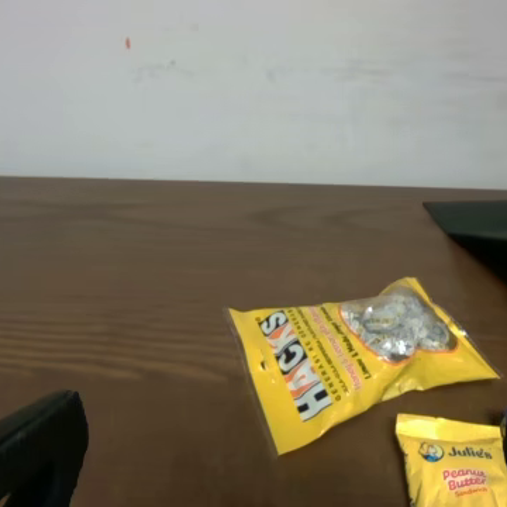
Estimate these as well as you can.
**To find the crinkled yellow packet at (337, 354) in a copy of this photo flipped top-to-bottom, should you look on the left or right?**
Right

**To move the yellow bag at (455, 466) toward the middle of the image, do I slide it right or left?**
Left

